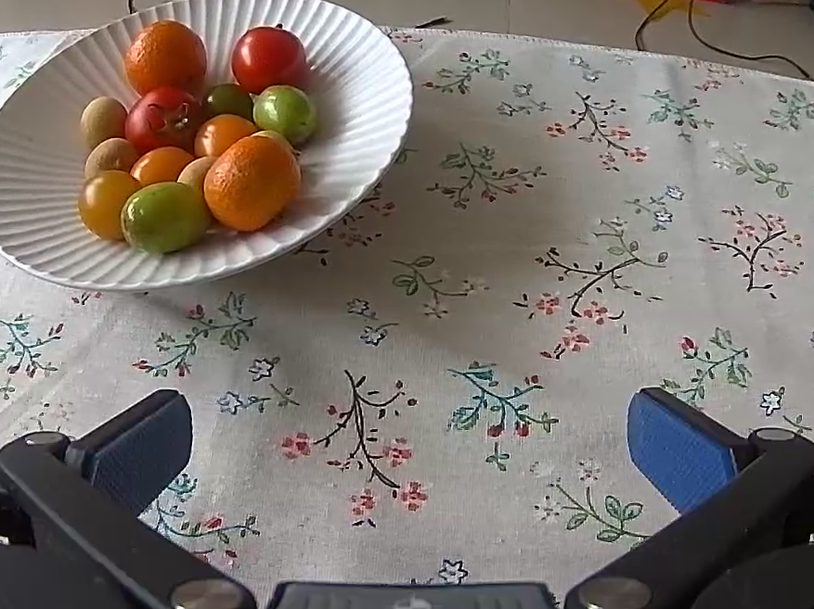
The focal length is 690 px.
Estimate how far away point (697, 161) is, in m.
0.331
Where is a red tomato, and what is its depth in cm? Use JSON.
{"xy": [267, 55], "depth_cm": 30.9}
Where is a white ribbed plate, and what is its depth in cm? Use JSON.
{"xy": [25, 180], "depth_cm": 27.9}
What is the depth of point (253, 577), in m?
0.198
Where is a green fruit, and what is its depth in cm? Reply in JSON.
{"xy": [164, 218], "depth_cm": 24.1}
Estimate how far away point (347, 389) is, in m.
0.247
